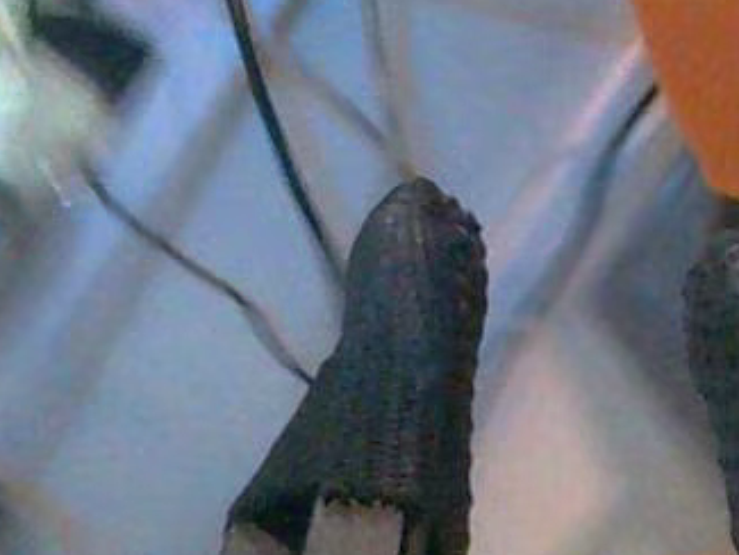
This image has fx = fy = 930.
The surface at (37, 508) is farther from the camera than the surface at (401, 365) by 48cm.
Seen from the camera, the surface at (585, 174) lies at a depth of 50cm.
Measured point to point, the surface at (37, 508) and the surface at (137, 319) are 12cm apart.
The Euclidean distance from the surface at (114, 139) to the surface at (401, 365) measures 44cm.
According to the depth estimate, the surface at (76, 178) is 49cm from the camera.
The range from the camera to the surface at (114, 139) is 49cm.
